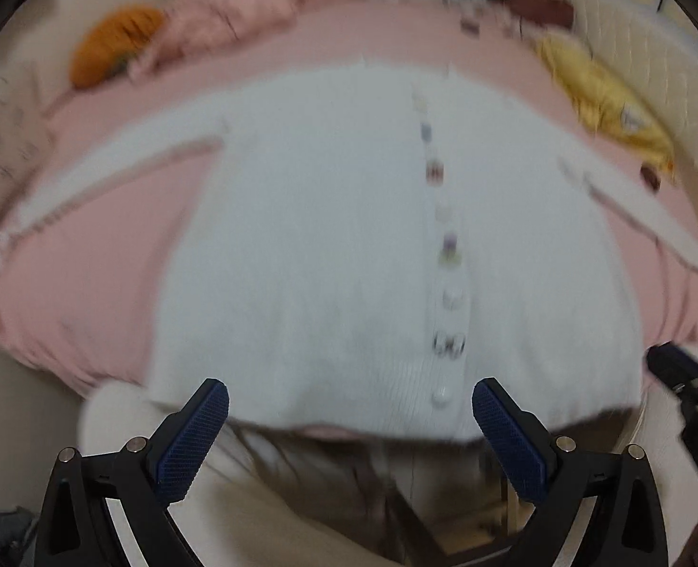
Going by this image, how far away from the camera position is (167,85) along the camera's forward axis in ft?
1.40

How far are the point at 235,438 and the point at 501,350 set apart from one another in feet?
0.77

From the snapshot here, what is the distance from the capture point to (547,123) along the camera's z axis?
39.1cm

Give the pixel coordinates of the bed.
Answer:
(88, 269)

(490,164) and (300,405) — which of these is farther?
(490,164)

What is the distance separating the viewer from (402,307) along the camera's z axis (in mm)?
231

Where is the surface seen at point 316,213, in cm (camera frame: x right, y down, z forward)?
(-3.0, -6.5, 26.7)

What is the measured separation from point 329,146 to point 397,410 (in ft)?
0.92

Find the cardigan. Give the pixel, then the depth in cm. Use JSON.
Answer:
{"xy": [330, 239], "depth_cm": 25.5}

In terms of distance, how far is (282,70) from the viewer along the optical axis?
42.8 centimetres

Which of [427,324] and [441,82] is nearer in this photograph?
[427,324]

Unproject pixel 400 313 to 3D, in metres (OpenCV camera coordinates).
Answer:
(0.041, 0.023, 0.230)

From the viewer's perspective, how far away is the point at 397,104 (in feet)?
1.19

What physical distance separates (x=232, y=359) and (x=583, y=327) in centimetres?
32.9

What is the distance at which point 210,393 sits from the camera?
89mm

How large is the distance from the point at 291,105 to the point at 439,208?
25.3 centimetres

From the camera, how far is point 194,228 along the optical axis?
250 mm

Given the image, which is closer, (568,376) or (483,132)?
(568,376)

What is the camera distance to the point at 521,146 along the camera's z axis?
34.3cm
